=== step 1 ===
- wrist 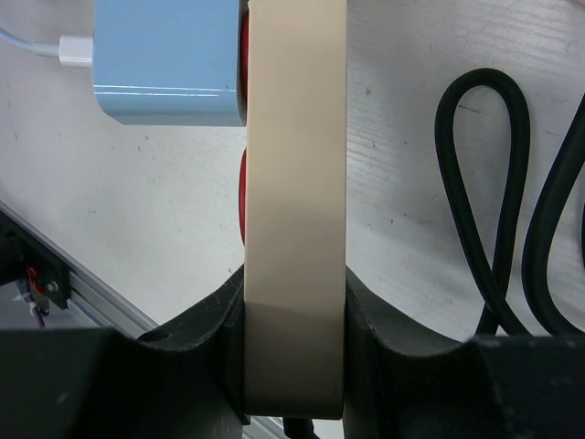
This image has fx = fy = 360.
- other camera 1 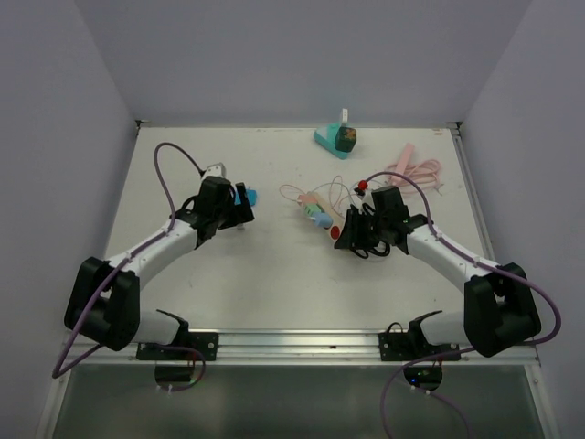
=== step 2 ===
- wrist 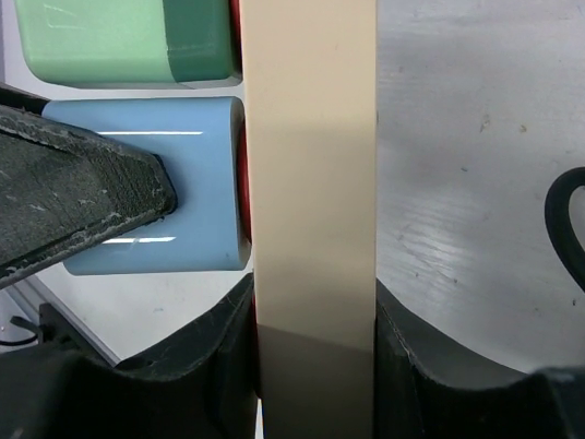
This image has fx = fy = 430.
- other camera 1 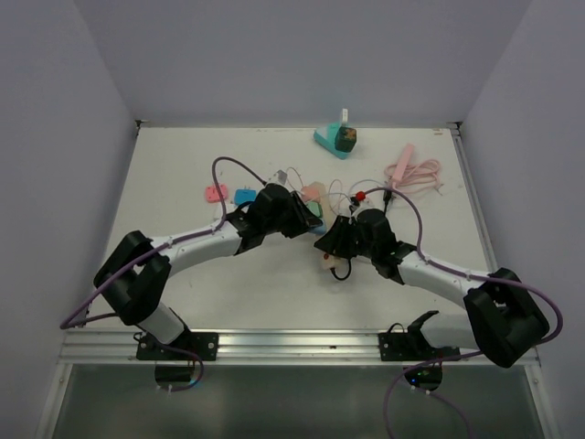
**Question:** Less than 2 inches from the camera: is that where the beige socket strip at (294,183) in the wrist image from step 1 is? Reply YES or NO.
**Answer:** NO

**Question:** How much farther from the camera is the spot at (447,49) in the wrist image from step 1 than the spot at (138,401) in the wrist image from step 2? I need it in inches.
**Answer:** 4.3 inches

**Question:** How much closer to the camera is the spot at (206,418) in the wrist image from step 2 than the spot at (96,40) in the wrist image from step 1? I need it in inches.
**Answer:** 1.5 inches

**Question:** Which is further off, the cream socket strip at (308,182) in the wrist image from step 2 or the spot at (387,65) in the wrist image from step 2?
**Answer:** the spot at (387,65) in the wrist image from step 2

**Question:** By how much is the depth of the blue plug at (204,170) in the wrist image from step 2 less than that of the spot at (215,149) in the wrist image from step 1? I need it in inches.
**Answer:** 5.7 inches

